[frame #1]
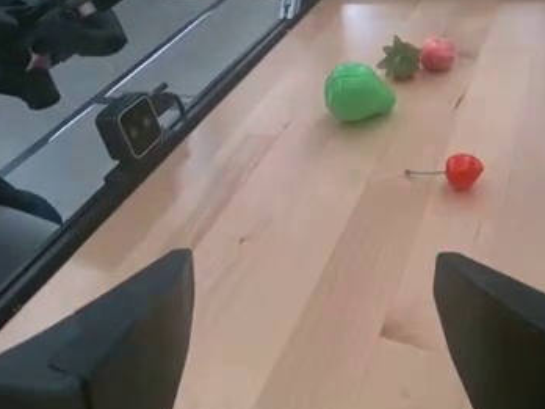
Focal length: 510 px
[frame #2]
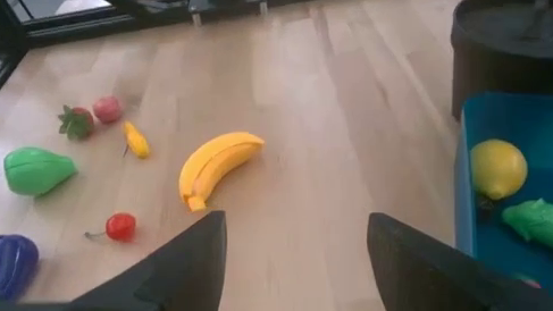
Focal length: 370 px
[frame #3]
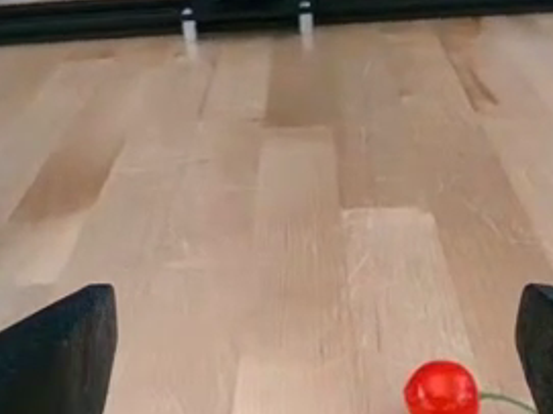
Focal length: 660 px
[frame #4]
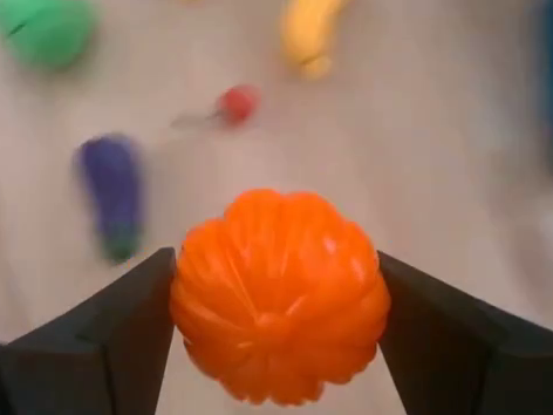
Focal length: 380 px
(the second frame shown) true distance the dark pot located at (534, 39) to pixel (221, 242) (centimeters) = 33
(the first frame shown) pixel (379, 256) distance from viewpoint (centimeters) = 32
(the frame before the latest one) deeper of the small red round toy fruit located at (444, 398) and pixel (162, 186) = pixel (162, 186)
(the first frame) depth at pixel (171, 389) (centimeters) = 9
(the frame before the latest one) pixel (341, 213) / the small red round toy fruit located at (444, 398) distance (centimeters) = 15
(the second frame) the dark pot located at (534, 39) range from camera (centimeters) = 30
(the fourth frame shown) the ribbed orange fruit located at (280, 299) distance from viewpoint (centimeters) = 8
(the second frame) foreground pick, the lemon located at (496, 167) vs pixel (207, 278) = pixel (207, 278)
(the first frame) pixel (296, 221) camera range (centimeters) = 36
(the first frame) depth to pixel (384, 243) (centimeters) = 33
